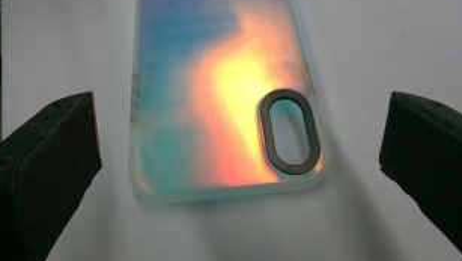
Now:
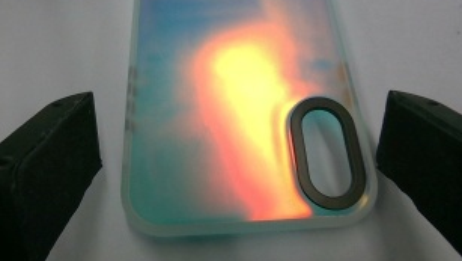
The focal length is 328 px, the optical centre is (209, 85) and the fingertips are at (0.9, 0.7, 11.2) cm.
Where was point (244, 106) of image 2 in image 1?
[225, 100]
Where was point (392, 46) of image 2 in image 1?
[346, 47]
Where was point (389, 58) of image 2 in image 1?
[343, 57]
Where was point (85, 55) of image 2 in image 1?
[95, 67]
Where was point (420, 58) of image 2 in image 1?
[370, 56]
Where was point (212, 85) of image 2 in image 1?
[200, 84]
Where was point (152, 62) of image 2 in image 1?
[151, 69]
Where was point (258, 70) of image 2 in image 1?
[235, 71]
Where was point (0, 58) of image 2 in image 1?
[27, 73]
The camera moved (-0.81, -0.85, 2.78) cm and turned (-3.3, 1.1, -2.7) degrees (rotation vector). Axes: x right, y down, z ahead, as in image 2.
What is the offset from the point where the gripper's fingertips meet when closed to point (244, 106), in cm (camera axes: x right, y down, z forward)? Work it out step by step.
Same point in image 1: (225, 100)
Lens distortion: small
With the camera's turn undone = (225, 100) rotated by (3.3, -1.1, 2.7) degrees = (218, 82)
Disparity in x = 218 - 244 = -26 px
Pixels from centre = 218 - 209 = 9 px
Depth = (focal length * move right - pixels from centre * move ahead) / disparity = (328 * (-0.81) - 9 * 2.78) / (-26) = (-265.68 - 25.02) / (-26) = -290.7 / (-26) = 11.2 cm
Right of the camera = (x - centre x) * depth / focal length = (244 - 209) * 11.2 / 328 = 1.2 cm
Down from the camera = (y - centre y) * depth / focal length = (106 - 85) * 11.2 / 328 = 0.7 cm
From the fingertips = (right, down, depth) - fingertips = (1.2, 0.7, 11.2) - (0.9, 0.7, 11.2) = (0.3, 0.0, 0.0) cm
Would the fingertips close on that exact spot? yes
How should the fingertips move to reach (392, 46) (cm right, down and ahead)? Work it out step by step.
Same point in image 1: (346, 47)
Lens distortion: small
With the camera's turn undone = (346, 47) rotated by (3.3, -1.1, 2.7) degrees = (342, 34)
Disparity in x = 342 - 392 = -50 px
Pixels from centre = 342 - 209 = 133 px
Depth = (focal length * move right - pixels from centre * move ahead) / disparity = (328 * (-0.81) - 133 * 2.78) / (-50) = (-265.68 - 369.74) / (-50) = -635.42 / (-50) = 12.7 cm
Right of the camera = (x - centre x) * depth / focal length = (392 - 209) * 12.7 / 328 = 7.1 cm
Down from the camera = (y - centre y) * depth / focal length = (46 - 85) * 12.7 / 328 = -1.5 cm
From the fingertips = (right, down, depth) - fingertips = (7.1, -1.5, 12.7) - (0.9, 0.7, 11.2) = (6.2, -2.2, 1.5) cm
Would the fingertips close on that exact spot? no
